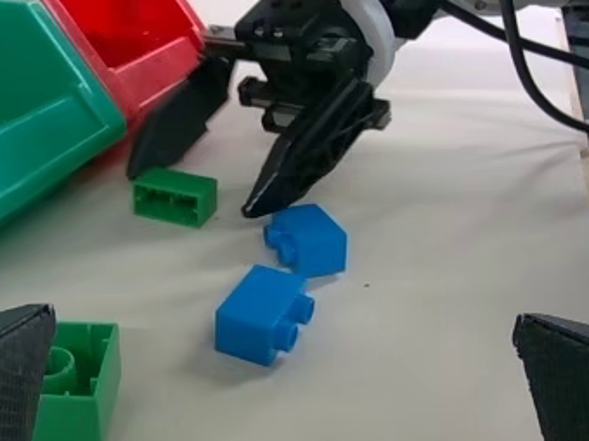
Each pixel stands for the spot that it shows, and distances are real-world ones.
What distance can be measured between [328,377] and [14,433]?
0.132 metres

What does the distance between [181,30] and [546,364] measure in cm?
34.6

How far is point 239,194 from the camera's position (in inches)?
12.11

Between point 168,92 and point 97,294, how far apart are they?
0.435ft

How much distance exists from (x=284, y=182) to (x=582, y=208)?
0.463ft

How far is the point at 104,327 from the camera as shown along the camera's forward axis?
180mm

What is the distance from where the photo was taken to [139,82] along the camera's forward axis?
328 mm

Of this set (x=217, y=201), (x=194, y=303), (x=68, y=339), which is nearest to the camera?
(x=68, y=339)

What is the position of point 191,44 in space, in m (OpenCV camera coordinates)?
(-0.059, -0.098, 0.388)

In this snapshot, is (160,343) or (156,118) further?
(156,118)

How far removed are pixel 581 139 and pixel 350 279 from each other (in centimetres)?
21.7

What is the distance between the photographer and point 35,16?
0.296 m

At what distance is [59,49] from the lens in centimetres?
29.9

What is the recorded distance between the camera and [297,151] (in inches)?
11.08

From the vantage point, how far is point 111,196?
30.0cm

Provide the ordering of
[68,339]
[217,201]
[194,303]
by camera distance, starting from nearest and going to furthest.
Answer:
[68,339], [194,303], [217,201]

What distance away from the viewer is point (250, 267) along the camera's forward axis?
0.255 metres

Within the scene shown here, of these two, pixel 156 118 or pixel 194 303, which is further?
pixel 156 118

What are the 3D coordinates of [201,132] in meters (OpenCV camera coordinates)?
(-0.046, -0.043, 0.336)

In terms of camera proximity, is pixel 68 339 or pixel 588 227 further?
pixel 588 227

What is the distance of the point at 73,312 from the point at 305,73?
15.4 cm

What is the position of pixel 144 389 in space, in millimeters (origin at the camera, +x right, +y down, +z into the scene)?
(-43, 49, 189)

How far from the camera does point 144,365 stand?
0.199 m
